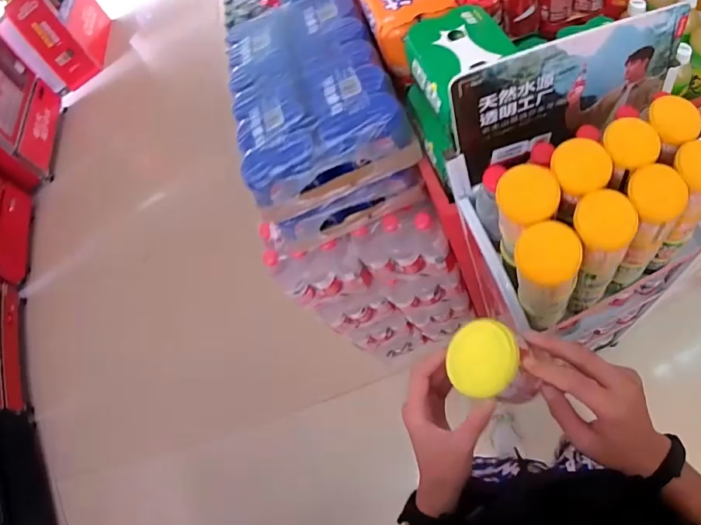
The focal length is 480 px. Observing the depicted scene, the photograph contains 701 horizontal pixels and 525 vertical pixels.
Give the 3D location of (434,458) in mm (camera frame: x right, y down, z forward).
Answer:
(66, 179, 402)

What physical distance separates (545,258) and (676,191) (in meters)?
0.161

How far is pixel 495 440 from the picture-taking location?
1389mm

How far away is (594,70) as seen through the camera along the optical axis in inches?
18.15

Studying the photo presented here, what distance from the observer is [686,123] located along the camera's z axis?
16.32 inches

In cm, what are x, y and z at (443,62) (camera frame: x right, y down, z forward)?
(11.7, -26.8, 58.9)

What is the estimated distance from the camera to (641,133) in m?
0.431

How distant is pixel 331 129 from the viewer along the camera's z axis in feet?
2.182

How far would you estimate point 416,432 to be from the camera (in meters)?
0.406

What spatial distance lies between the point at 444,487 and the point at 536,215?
11.30 inches

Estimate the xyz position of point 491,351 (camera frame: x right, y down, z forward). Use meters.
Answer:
(0.109, 0.072, 0.362)

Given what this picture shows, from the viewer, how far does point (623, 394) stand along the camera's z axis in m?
0.330

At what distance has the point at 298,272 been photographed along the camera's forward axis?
94.6 cm

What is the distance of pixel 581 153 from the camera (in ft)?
1.466
